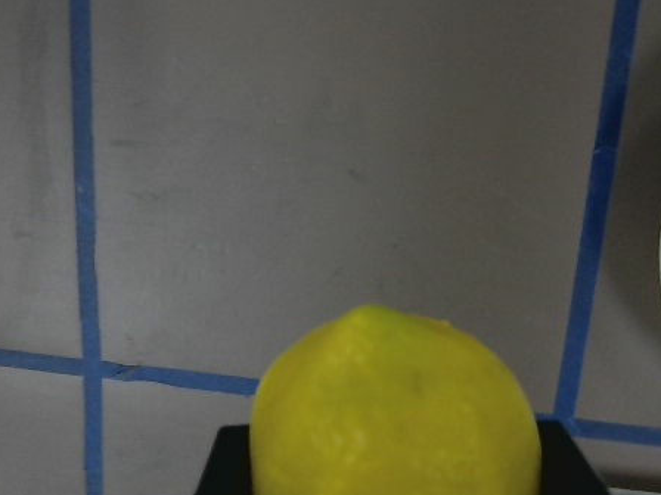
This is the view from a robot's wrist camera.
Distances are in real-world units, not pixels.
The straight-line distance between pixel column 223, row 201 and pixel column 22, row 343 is 5 in.
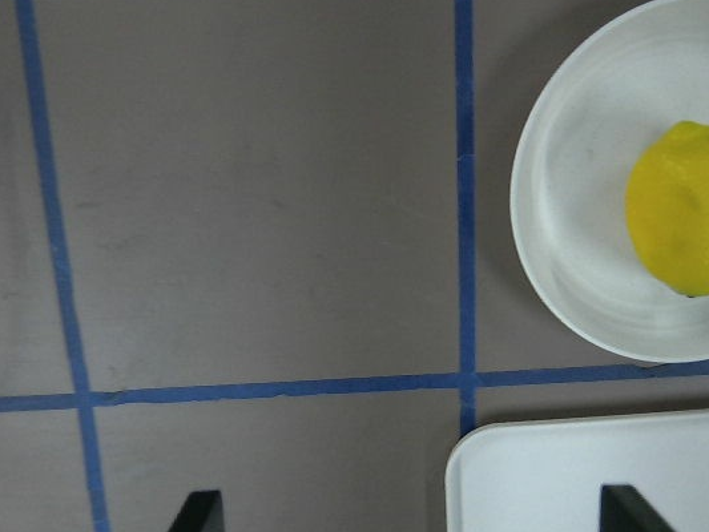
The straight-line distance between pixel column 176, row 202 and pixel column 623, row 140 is 10 in.
